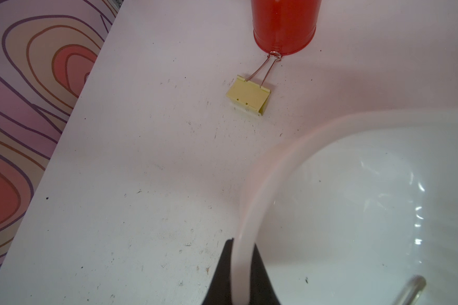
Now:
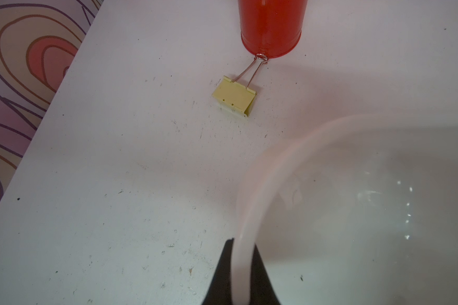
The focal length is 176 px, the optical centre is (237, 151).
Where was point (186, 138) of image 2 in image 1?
[201, 138]
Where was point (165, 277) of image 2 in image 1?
[183, 275]
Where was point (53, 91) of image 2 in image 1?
[76, 97]
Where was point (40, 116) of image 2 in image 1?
[65, 121]
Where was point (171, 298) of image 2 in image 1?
[189, 296]
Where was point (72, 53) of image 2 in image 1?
[92, 60]
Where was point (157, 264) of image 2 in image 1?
[175, 262]
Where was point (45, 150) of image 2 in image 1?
[69, 152]
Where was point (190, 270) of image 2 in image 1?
[206, 269]
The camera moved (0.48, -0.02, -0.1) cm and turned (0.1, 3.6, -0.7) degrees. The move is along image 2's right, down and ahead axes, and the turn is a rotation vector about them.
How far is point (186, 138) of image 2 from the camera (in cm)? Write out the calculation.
Same point in image 1: (201, 138)
Lens distortion: small
With the camera's turn undone = (201, 138) rotated by (-0.1, -3.6, 0.7) degrees = (189, 138)
Disparity in x = 189 - 186 = 3 px, too small to triangulate
Estimated depth ~ 24.3 cm
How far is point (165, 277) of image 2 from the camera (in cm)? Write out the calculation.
Same point in image 1: (183, 275)
Lens distortion: small, but non-square pixels can throw off triangulation
Estimated depth ~ 20.0 cm
